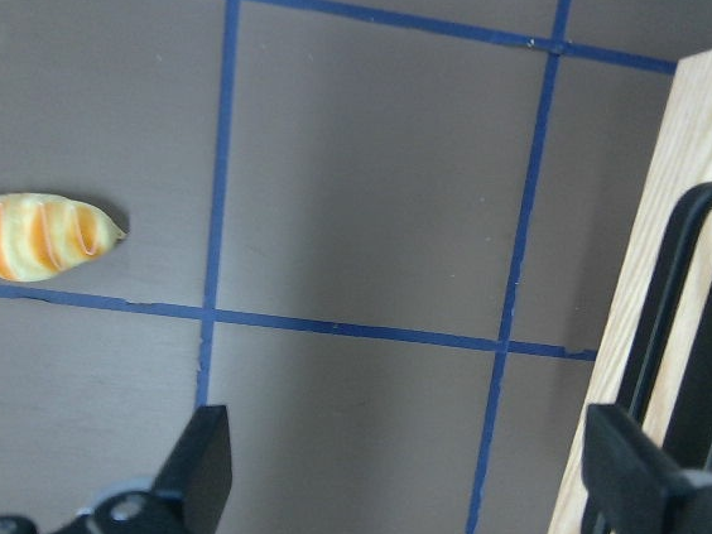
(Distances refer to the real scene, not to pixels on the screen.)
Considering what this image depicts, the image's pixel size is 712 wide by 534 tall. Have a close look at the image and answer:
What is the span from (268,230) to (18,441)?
0.860 ft

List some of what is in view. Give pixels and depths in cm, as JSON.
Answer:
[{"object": "handle", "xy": [659, 307], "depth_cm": 24.6}]

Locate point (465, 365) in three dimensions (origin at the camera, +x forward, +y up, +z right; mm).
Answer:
(487, -82, 90)

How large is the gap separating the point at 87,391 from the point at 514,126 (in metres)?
0.394

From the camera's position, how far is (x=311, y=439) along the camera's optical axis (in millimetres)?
488

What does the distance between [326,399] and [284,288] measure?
0.099 meters

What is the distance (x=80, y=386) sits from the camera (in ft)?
1.534

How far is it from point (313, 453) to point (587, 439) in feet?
1.242

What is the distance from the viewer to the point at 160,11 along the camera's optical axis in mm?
426

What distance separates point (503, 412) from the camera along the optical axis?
1.628 ft

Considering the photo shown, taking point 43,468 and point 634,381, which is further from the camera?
point 43,468

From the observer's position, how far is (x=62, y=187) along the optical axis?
1.447 ft

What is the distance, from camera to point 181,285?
460mm

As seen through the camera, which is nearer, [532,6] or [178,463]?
[178,463]

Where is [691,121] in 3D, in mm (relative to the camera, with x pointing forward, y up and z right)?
(336, 83, 192)

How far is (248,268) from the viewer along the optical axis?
461mm

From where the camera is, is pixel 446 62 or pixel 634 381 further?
pixel 446 62

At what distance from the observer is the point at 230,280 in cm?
46.2
